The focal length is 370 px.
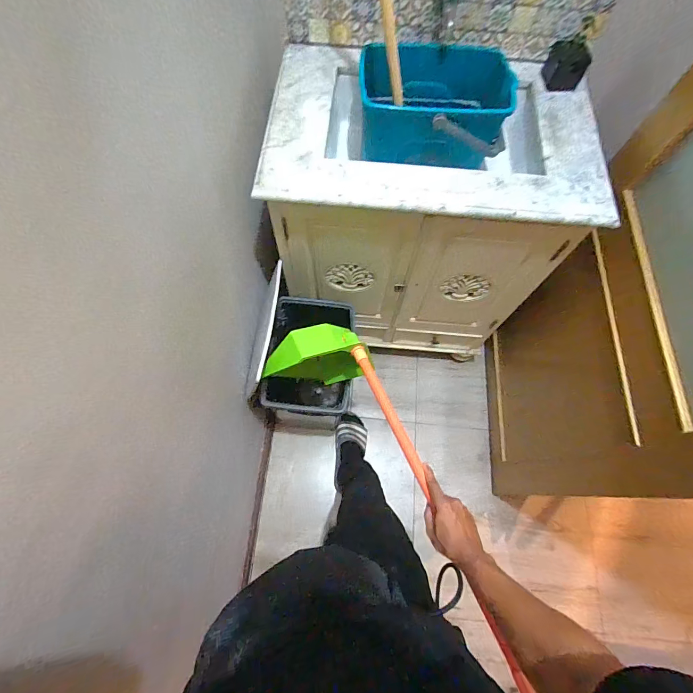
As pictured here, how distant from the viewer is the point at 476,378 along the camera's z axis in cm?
141.5

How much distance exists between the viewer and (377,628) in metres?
0.40

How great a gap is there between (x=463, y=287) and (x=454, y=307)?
180 mm

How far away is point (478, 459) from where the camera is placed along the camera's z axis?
4.488ft

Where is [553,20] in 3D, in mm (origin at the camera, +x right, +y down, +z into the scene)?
(435, -685, 779)

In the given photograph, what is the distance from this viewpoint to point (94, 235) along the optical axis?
0.44m

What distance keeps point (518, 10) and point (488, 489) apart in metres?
1.35

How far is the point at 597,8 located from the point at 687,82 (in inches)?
9.95

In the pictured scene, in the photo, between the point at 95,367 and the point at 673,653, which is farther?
the point at 673,653

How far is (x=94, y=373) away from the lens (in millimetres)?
422

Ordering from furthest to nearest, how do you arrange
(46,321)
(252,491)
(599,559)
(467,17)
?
(599,559) → (252,491) → (467,17) → (46,321)

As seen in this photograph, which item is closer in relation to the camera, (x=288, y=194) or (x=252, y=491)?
(x=288, y=194)

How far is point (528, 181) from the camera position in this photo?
0.72 metres

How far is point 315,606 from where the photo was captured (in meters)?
0.40

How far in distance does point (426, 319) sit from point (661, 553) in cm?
116.2

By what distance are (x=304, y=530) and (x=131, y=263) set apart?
1037 millimetres

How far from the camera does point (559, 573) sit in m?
1.25

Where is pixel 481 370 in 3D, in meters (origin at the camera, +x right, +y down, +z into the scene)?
(0.519, 0.093, 1.419)

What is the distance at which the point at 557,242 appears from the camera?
2.895ft

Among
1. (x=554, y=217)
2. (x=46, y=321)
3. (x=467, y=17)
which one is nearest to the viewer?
(x=46, y=321)

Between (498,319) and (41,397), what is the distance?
3.568 feet

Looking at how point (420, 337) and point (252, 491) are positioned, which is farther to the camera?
point (420, 337)

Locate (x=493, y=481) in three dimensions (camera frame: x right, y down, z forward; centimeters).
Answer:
(52.0, 48.1, 131.5)
